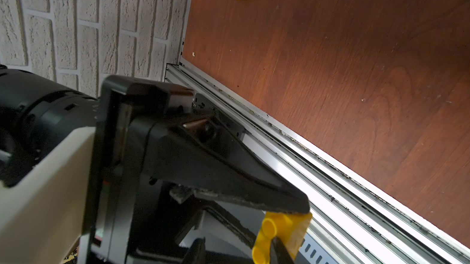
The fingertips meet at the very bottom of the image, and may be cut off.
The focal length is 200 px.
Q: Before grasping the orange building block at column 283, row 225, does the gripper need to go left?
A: nope
